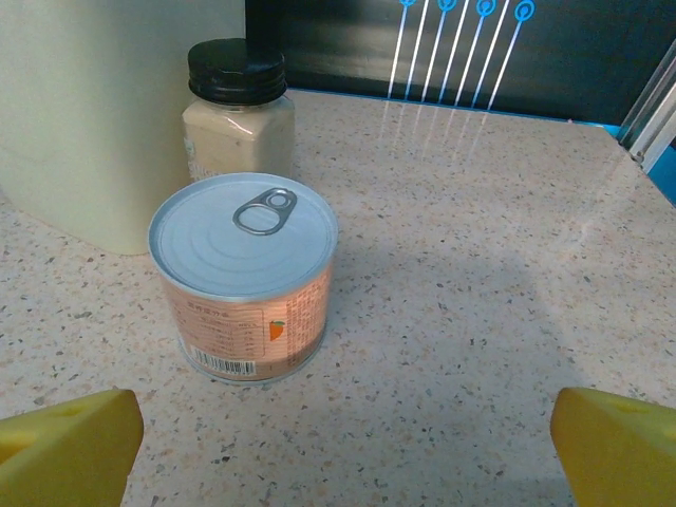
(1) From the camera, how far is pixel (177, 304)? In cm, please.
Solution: 15.5
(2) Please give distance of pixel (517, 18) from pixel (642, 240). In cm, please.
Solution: 23.9
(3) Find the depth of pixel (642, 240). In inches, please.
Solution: 11.6
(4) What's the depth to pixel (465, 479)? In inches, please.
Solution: 6.6
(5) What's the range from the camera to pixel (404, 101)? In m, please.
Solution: 0.442
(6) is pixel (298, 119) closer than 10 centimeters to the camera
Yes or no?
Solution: no
